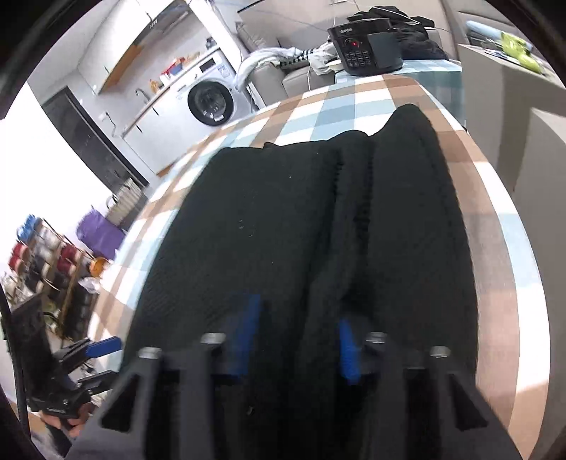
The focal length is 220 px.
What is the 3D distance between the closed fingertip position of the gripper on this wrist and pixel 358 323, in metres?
0.045

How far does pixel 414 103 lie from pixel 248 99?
196.8 cm

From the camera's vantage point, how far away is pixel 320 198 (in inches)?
7.09

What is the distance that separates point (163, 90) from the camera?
1606 millimetres

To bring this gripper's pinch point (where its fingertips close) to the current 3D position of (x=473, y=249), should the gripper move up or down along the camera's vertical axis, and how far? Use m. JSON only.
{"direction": "up", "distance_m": 0.032}

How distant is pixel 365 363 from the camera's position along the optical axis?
0.067 m

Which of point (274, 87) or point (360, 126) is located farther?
point (274, 87)

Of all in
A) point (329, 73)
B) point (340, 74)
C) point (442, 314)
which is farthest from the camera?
point (329, 73)

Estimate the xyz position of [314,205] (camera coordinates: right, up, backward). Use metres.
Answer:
(0.019, 0.031, -0.177)

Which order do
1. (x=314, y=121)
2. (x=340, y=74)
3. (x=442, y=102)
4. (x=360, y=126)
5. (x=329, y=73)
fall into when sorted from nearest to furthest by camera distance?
(x=360, y=126)
(x=314, y=121)
(x=442, y=102)
(x=340, y=74)
(x=329, y=73)

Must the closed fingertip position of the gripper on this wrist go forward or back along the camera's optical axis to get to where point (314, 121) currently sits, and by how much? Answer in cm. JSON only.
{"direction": "forward", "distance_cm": 22.1}

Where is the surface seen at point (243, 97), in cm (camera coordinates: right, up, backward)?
(-46.7, 140.2, -172.1)

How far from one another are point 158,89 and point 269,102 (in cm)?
155.6

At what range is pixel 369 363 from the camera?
0.067 metres

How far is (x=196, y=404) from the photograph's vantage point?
4.4 centimetres

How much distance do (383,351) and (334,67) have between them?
1.366m

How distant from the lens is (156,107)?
1.788 metres

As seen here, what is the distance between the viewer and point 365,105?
311mm

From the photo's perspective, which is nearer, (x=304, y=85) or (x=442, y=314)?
(x=442, y=314)

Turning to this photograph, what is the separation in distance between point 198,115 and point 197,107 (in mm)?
95

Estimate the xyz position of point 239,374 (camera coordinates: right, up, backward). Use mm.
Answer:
(-17, -44, -61)

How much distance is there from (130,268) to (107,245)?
139.6 centimetres

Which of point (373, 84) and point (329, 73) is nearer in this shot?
point (373, 84)

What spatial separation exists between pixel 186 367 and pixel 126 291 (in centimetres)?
35.4

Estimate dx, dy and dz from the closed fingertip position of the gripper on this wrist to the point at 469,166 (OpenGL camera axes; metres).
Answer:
(0.175, 0.113, -0.024)

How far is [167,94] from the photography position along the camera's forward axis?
166.3cm

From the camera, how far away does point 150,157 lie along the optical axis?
239.7 centimetres
